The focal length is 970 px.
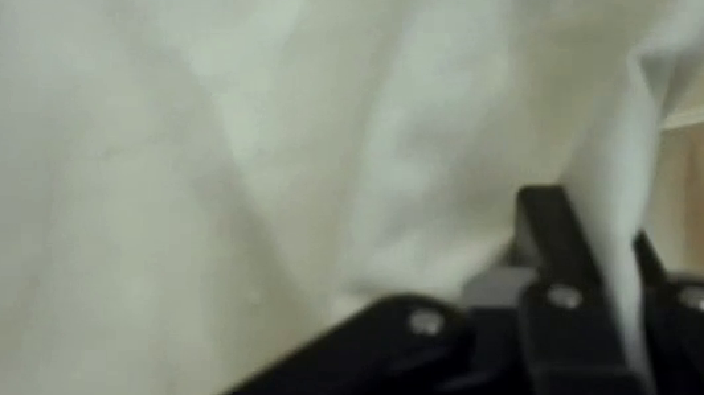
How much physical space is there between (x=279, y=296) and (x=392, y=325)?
0.092 metres

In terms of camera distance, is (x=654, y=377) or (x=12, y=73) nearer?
(x=654, y=377)

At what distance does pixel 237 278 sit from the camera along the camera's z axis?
209 mm

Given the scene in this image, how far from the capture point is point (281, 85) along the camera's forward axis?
0.701 feet

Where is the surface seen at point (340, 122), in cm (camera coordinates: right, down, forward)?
(-0.2, -1.6, 20.9)

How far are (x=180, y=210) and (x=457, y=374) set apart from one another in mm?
108

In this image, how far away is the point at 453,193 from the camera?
18.6 cm

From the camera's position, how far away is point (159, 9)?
8.46 inches

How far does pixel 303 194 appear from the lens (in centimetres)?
20.9

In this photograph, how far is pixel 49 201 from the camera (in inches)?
8.17

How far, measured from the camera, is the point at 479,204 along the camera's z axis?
0.184 m

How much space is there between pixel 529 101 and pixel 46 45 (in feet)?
0.340

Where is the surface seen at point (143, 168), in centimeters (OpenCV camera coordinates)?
(-4.5, -0.6, 21.2)

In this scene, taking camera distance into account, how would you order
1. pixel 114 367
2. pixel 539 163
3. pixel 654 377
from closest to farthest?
pixel 654 377 < pixel 539 163 < pixel 114 367

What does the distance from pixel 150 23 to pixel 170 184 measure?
36 millimetres

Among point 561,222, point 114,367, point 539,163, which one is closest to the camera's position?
point 561,222

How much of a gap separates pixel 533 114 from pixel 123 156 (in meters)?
0.089

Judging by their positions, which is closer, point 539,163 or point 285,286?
point 539,163

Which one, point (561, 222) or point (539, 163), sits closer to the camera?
point (561, 222)

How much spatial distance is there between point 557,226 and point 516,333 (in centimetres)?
3.2

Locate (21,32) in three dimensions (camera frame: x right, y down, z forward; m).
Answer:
(-0.070, -0.035, 0.209)

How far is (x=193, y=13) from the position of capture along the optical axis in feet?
0.706

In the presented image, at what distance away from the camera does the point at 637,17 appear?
0.178m
